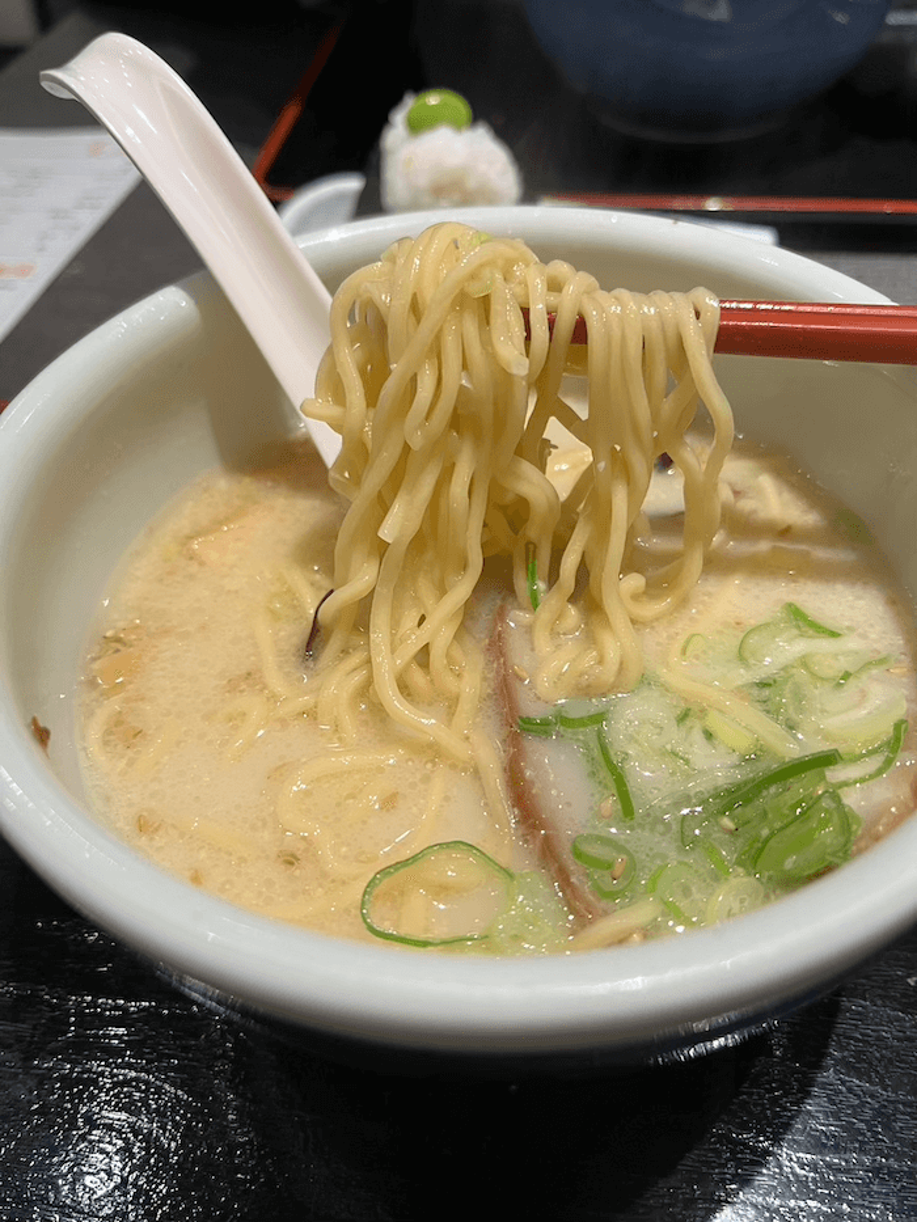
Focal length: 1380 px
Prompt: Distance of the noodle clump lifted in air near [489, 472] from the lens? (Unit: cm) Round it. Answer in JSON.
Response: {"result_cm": 27}

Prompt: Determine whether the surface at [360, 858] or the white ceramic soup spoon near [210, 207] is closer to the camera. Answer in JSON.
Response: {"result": "surface at [360, 858]"}

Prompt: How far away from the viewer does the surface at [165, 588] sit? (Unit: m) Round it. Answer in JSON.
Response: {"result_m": 0.29}

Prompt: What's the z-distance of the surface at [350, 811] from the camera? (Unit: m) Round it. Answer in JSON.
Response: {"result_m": 0.25}

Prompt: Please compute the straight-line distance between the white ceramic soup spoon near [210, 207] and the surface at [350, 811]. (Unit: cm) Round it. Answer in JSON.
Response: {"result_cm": 13}

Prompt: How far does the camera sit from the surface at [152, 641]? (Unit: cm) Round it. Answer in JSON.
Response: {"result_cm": 28}

